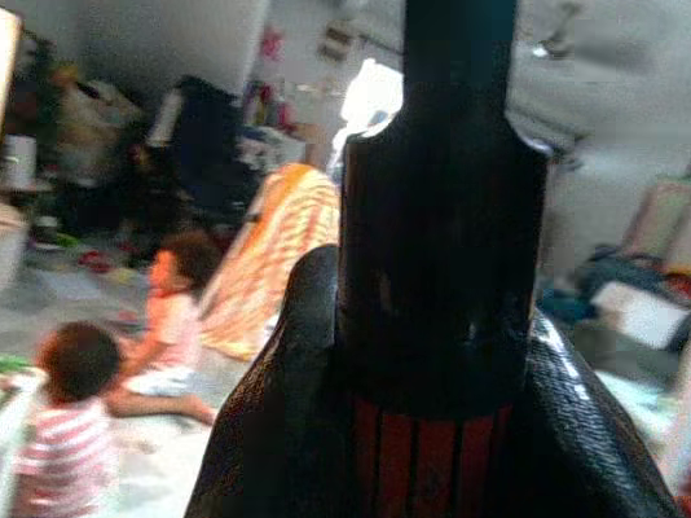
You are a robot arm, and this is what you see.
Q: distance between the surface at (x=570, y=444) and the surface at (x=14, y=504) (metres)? 1.373 metres.
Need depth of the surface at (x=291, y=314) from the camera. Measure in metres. 0.071 metres.
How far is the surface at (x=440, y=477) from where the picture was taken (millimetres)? 61 millimetres.
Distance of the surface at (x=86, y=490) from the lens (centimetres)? 119.8 centimetres.
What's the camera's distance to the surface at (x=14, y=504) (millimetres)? 1120 millimetres.
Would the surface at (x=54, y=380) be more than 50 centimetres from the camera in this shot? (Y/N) Y.
